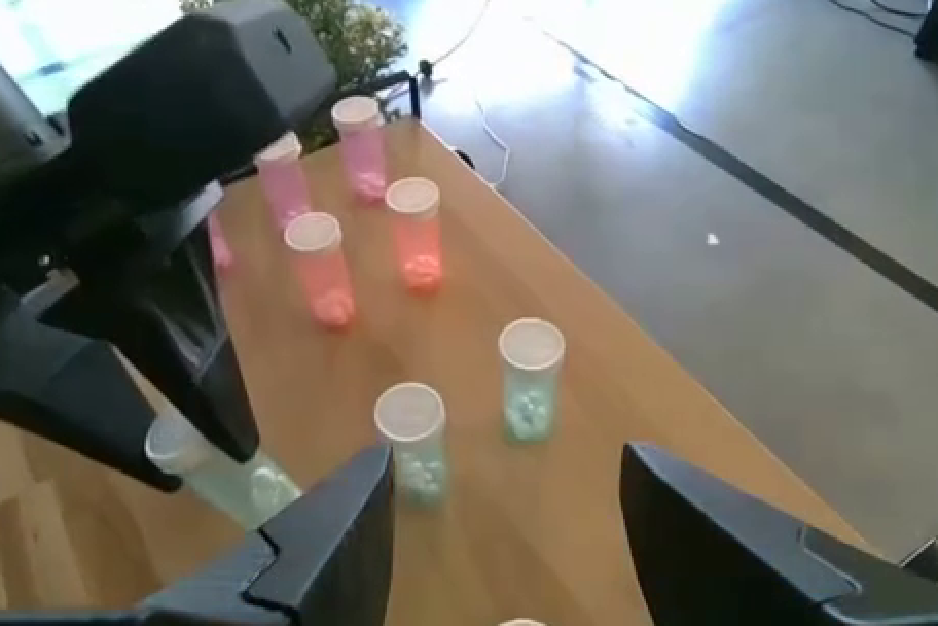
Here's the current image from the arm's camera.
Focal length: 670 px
How far forward along the approach axis does the pink bottle located at (356, 118) sit relative to the gripper's fingertips? A rough figure will do. Spell it out. three hundred five millimetres
Would the gripper have to move left or right to meet the pink bottle located at (356, 118)? left
Based on the wrist camera, what up or down move of the end effector aligns it with the pink bottle located at (356, 118)? A rough figure will do. Spell it out. up forty-nine millimetres
